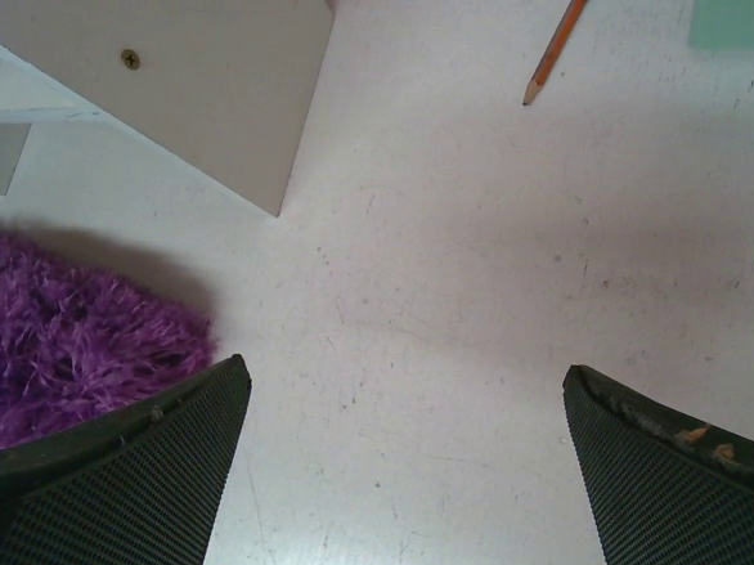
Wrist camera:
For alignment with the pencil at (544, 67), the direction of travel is right.
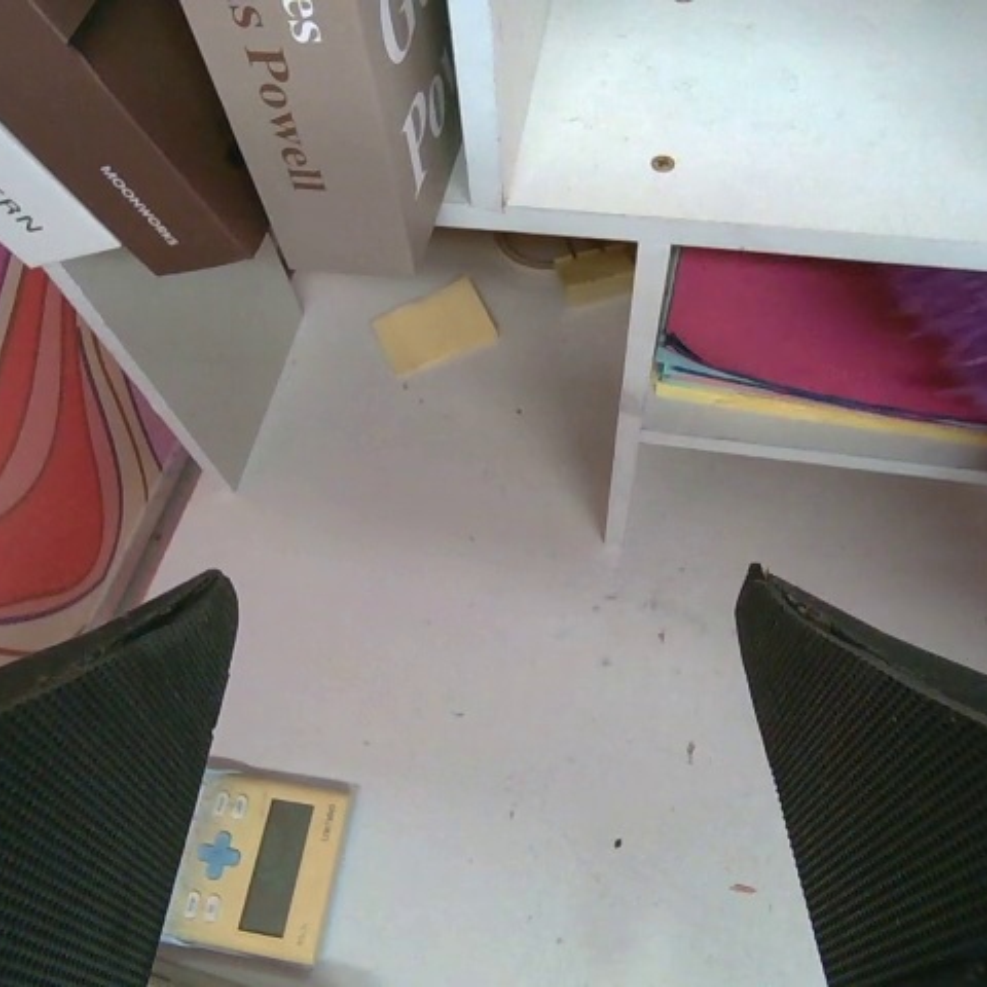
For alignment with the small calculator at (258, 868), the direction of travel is left.
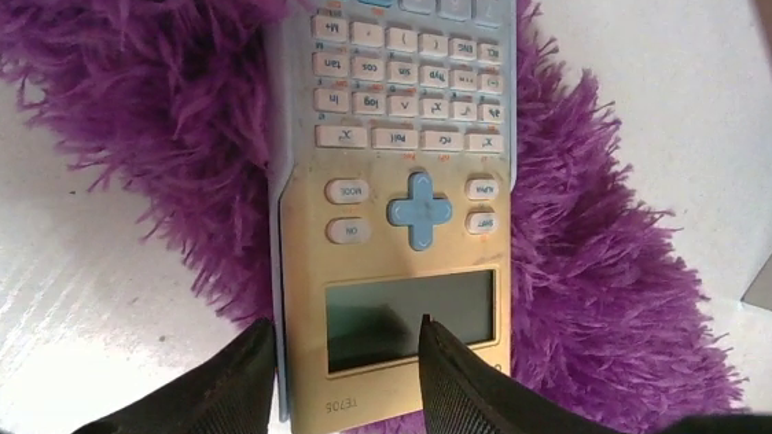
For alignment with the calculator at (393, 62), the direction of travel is right.
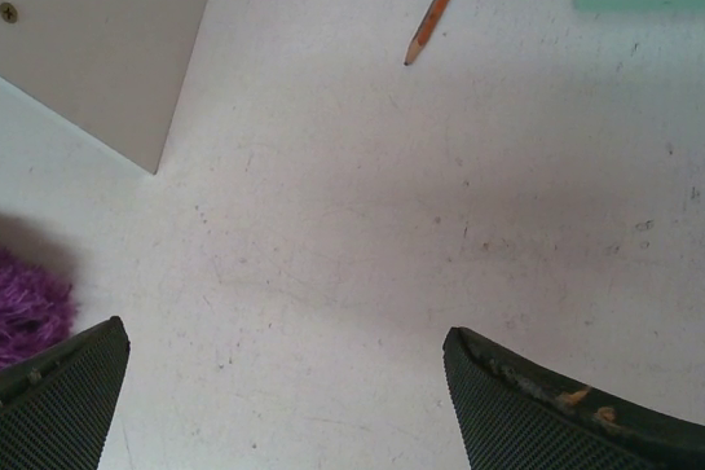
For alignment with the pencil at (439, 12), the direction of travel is right.
